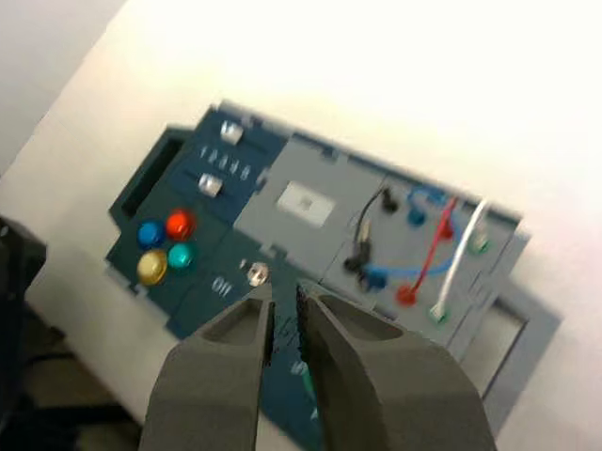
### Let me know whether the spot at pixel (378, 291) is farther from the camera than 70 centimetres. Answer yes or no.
No.

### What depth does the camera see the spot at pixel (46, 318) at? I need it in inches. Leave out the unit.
19.6

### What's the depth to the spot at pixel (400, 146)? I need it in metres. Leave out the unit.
0.434

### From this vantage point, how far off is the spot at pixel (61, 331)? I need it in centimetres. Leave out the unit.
48.4

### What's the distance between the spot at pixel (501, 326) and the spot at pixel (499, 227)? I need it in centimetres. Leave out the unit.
10.1

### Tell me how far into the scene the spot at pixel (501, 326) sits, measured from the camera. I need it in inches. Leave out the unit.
13.6

